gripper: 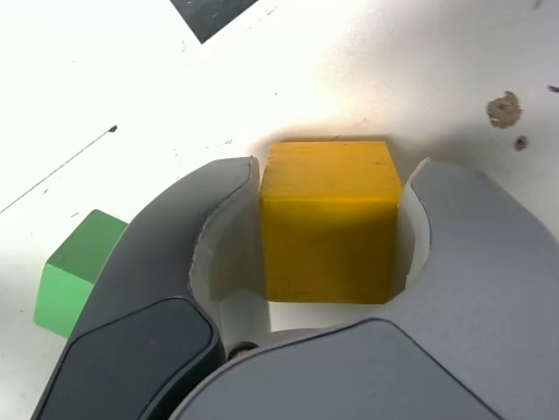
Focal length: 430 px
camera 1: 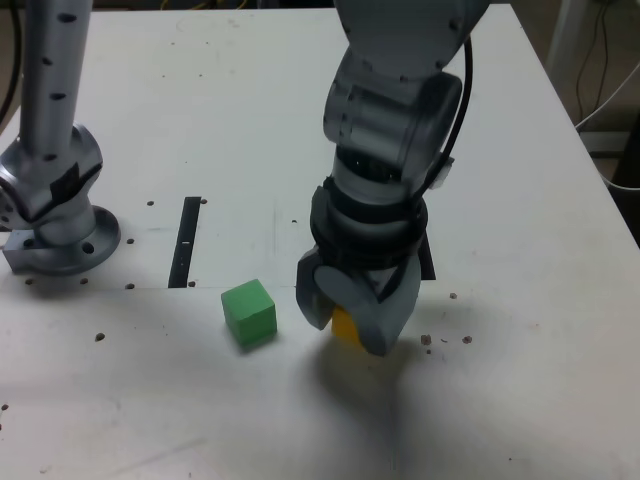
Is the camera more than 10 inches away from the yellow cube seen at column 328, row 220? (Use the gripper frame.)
Nope.

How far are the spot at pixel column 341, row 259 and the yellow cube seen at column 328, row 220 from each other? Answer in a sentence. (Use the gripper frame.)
The Euclidean distance from the spot at pixel column 341, row 259 to the yellow cube seen at column 328, row 220 measures 0.5 inches.

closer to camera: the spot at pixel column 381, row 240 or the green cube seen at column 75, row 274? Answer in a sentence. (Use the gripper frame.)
Of the spot at pixel column 381, row 240 and the green cube seen at column 75, row 274, nearest the camera position is the spot at pixel column 381, row 240.

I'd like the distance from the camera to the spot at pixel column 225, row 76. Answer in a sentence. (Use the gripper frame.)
The spot at pixel column 225, row 76 sits 6.0 inches from the camera.

